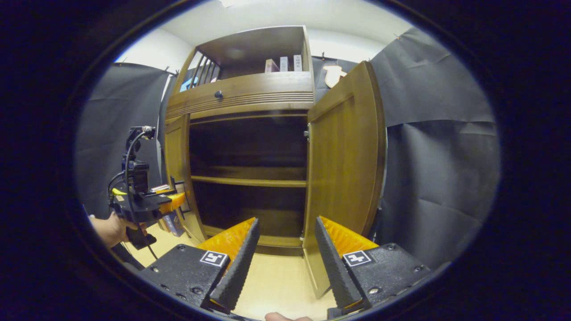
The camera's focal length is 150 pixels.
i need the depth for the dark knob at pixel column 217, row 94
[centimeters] Around 34.2 cm
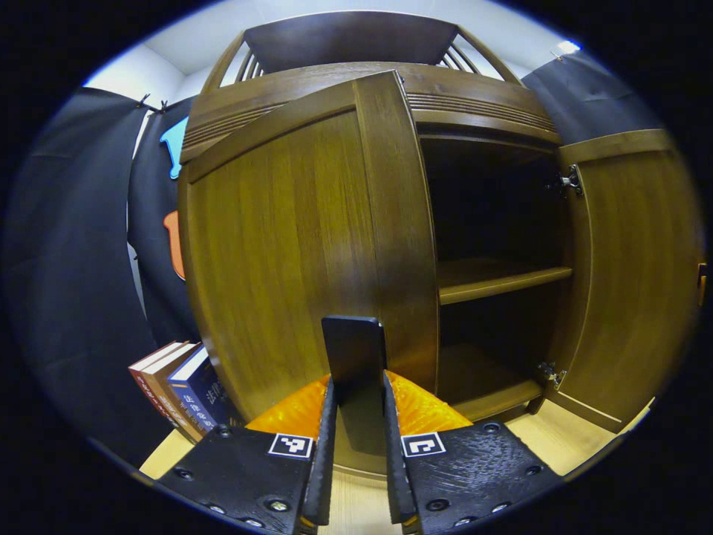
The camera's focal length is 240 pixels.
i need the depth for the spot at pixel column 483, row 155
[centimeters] Around 28.1 cm
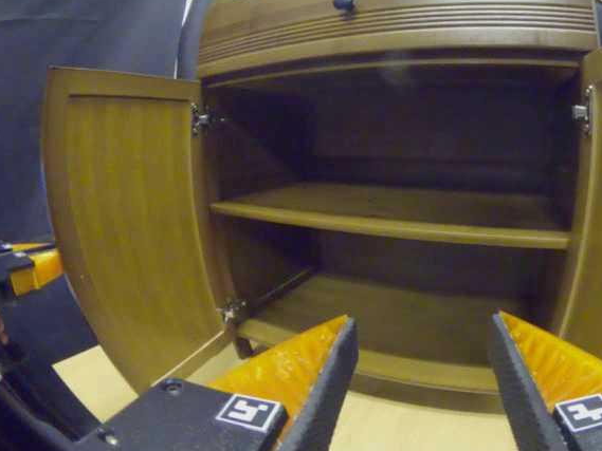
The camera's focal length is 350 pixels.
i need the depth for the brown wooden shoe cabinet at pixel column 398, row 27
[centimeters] Around 29.0 cm
